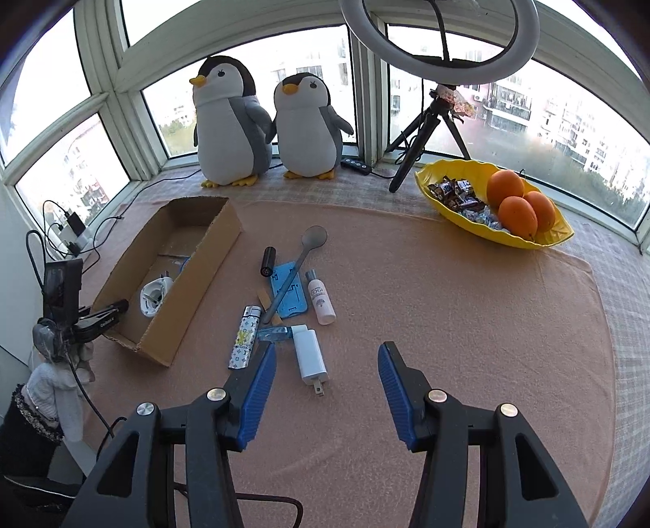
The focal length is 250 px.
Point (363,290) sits 0.305 m from the camera.
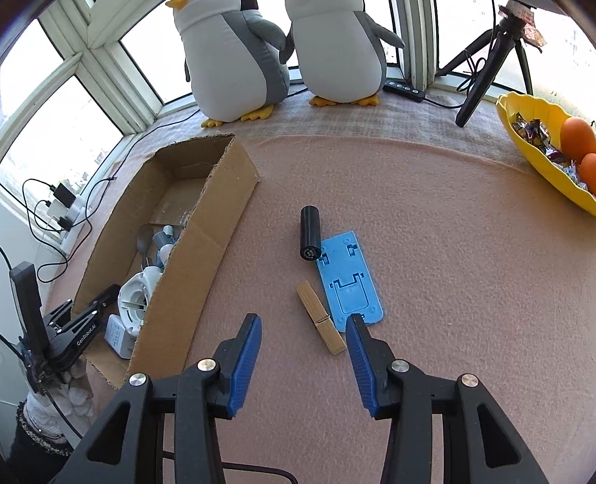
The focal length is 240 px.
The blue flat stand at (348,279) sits 0.178 m from the camera.
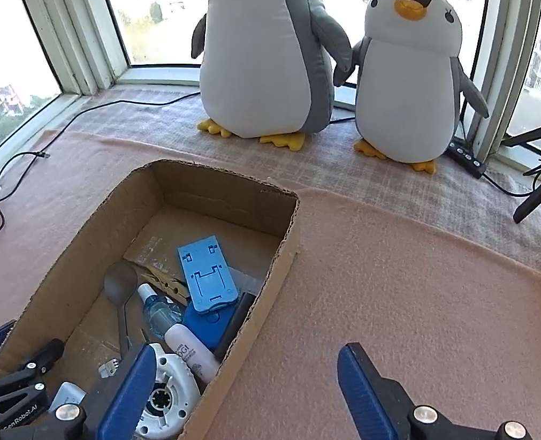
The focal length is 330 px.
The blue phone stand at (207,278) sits 0.266 m from the camera.
